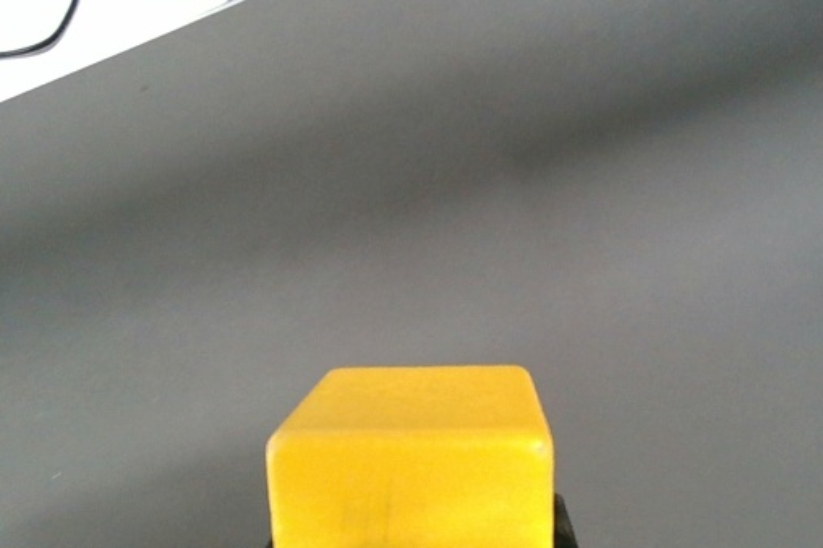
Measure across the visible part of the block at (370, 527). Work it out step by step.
Actual span ≈ 5.1 cm
Opposite edges: (272, 527), (551, 527)
Span in pixels = 551 - 272 = 279 px
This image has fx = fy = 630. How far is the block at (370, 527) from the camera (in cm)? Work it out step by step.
Distance = focal length * actual span / span in pixels = 630 * 5.1 / 279 = 11.5 cm
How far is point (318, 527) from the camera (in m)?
0.115
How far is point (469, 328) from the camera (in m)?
0.497
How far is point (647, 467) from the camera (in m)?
0.499
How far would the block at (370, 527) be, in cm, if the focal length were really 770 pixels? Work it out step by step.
Distance = focal length * actual span / span in pixels = 770 * 5.1 / 279 = 14.1 cm
